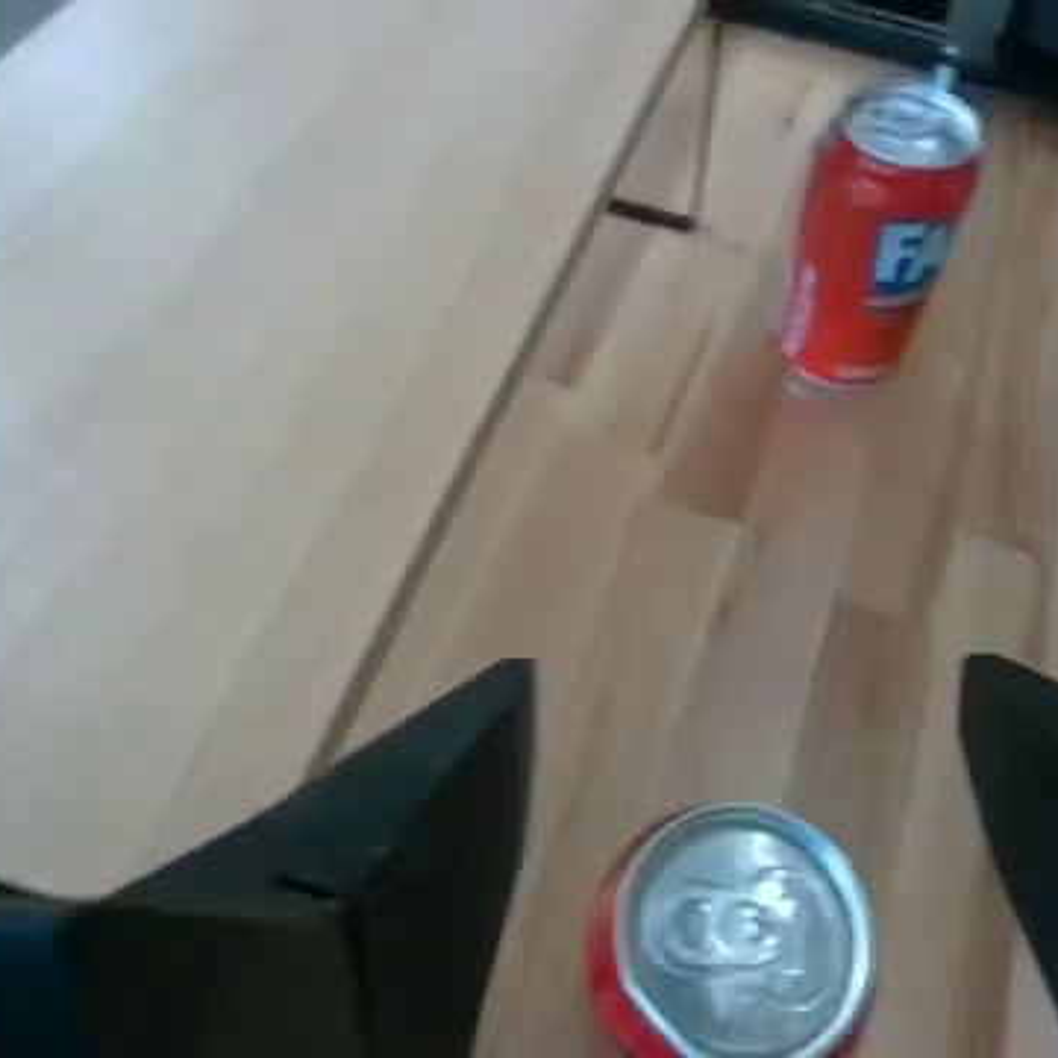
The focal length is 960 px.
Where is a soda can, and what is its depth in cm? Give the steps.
Pixel: (733, 921)
Edges: (589, 930), (871, 930)
Size in pixels = 871 − 589 = 282 px
Real size ≈ 6.0 cm
Depth = focal length × real size / size in pixels = 960 × 6.0 / 282 = 20.4 cm
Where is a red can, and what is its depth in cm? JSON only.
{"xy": [903, 145], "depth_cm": 35.6}
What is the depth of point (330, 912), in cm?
5.6
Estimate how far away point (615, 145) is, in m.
0.30
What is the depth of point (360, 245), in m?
0.27
